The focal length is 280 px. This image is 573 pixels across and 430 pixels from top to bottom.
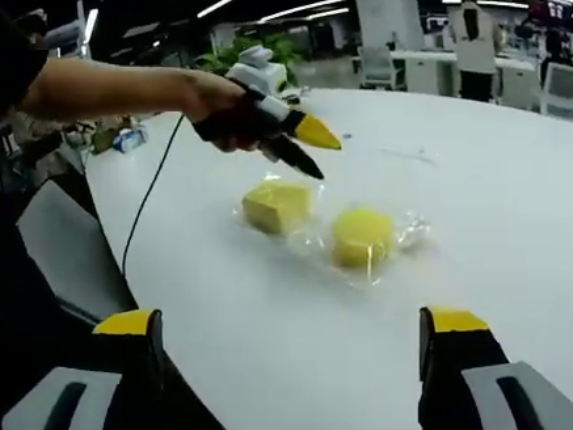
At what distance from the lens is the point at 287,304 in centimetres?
30.0

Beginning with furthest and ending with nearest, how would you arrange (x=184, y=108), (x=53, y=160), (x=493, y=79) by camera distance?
(x=493, y=79) → (x=53, y=160) → (x=184, y=108)

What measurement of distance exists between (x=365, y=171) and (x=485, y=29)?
2.37 meters

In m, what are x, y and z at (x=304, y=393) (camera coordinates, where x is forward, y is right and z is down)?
(0.209, 0.016, 0.160)

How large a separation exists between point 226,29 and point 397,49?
3.30 m

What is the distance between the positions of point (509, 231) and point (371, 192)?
24.0 cm

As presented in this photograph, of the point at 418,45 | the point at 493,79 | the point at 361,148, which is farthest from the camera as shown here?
the point at 418,45

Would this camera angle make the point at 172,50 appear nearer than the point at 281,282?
No

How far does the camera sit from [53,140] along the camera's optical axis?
93.8 cm

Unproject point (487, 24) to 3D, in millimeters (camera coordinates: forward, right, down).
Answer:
(1480, 1743, -1594)

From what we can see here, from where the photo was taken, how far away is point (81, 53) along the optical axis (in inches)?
66.75

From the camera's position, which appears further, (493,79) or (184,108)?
(493,79)

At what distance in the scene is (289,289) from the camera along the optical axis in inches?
12.60

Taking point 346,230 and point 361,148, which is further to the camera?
point 361,148

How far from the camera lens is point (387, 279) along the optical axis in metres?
0.30

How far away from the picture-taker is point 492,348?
0.06m

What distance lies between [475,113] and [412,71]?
239.5cm

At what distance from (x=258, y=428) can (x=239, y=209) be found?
0.37 metres

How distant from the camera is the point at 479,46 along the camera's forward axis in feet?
5.41

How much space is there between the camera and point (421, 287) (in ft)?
0.90

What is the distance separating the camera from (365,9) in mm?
4021

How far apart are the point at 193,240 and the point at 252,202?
11.8cm

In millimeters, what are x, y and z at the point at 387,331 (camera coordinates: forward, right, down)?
(245, 98, 116)
